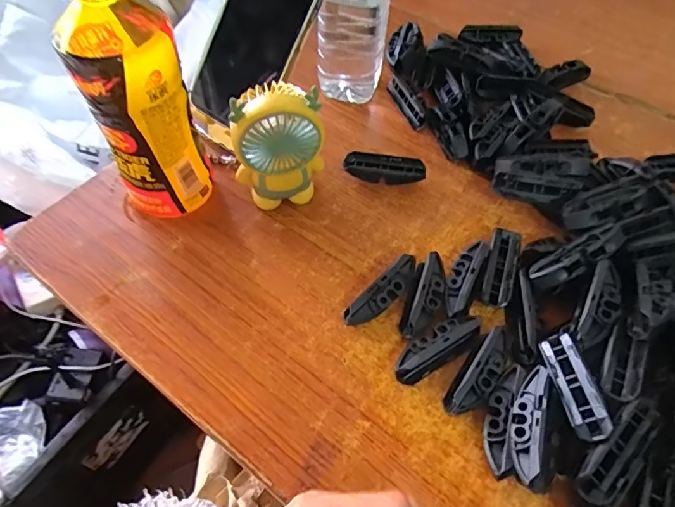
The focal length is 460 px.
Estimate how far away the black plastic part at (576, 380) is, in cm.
28.9
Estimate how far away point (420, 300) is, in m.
0.332
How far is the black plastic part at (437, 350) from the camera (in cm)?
32.4
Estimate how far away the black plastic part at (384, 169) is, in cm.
42.0
